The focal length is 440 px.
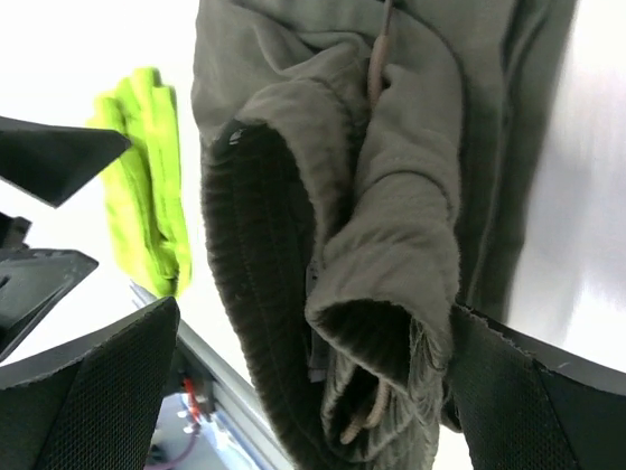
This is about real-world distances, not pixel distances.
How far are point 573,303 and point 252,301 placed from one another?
0.13m

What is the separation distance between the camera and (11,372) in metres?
0.07

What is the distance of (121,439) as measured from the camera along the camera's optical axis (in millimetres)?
94

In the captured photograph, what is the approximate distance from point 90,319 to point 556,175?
850 mm

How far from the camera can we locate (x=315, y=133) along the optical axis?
0.470ft

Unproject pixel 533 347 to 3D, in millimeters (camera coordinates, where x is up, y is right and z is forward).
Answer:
(-24, 47, 90)

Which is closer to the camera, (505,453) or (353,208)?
(505,453)

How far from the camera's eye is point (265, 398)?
0.594 feet

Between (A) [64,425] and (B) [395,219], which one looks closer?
(A) [64,425]

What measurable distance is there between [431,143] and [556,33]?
72mm

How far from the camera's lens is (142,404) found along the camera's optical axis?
4.17 inches

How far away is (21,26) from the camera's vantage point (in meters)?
0.67

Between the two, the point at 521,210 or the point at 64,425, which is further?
the point at 521,210

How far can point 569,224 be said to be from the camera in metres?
0.17

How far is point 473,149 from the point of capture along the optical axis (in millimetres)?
183

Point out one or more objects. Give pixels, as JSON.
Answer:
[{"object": "rolled waistband", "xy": [383, 310]}]

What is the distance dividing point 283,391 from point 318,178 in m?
0.10

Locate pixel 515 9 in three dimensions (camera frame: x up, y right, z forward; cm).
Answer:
(8.6, 7.7, 16.4)
